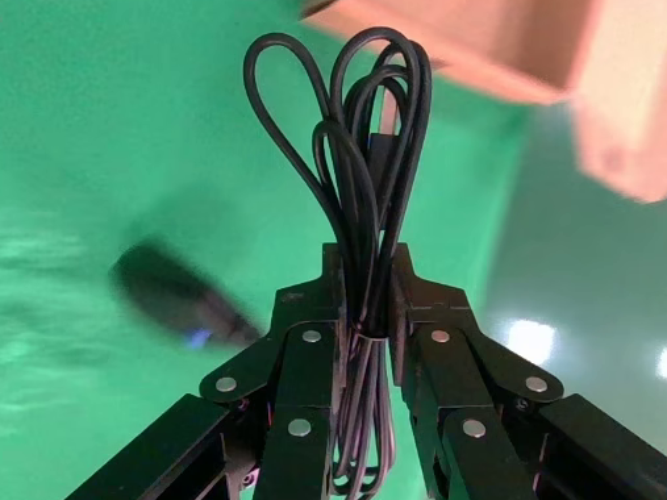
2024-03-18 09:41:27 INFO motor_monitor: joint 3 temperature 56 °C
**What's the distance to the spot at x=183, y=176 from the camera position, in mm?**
about 330 millimetres

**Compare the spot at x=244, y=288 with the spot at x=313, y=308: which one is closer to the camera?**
the spot at x=313, y=308

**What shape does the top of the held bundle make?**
It fans out into several long, rounded loops.

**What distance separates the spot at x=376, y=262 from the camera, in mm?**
about 146 millimetres

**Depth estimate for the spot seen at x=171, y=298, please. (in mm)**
about 339 millimetres

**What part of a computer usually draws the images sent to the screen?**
The graphics processor (GPU)

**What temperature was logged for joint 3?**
56 °C

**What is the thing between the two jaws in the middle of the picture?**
It is a black cable folded up into a bundle.

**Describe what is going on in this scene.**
A black two-jawed gripper is holding a bundled cable above a green surface. A blurry dark object lies to the left, and part of an orange-brown cardboard-like item shows at the upper right. Bright reflections shine on the smooth area at the right.

